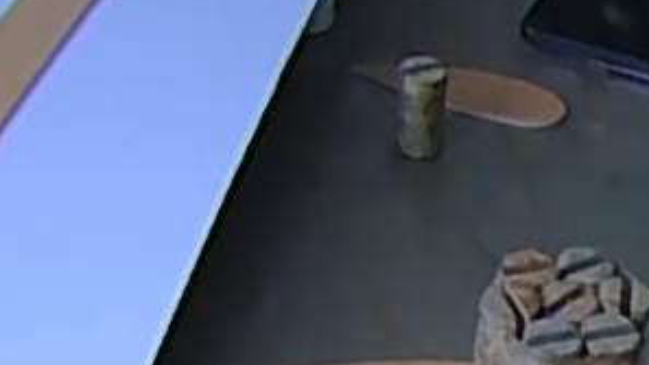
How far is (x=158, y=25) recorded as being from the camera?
0.74 meters

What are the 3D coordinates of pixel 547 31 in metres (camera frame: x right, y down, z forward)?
(0.132, -0.090, 0.782)

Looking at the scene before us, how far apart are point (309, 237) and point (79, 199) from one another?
11.4 cm

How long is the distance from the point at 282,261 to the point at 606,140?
198mm

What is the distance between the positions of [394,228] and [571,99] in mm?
141

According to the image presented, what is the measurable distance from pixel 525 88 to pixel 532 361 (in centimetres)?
24.4

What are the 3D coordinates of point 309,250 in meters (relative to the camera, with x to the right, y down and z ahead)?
(-0.008, 0.034, 0.666)

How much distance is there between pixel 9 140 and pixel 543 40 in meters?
0.32

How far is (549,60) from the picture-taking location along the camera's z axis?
2.537 ft

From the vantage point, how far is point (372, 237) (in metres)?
0.68

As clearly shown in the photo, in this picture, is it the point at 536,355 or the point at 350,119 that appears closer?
the point at 536,355

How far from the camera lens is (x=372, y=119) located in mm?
745

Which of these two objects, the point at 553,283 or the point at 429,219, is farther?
the point at 429,219

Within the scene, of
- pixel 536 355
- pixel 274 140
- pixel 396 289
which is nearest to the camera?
pixel 536 355

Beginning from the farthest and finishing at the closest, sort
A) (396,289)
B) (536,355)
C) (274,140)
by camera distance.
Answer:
(274,140) → (396,289) → (536,355)

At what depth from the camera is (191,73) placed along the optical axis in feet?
2.41

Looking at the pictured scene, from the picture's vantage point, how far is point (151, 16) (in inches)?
29.06

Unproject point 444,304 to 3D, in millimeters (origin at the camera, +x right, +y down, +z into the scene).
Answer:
(58, 59, 639)

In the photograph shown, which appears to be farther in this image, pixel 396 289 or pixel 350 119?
pixel 350 119

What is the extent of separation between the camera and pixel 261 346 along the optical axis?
604 mm

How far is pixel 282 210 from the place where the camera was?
0.69 meters

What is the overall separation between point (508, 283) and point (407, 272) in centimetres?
10.5

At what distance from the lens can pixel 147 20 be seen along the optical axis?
0.74 m
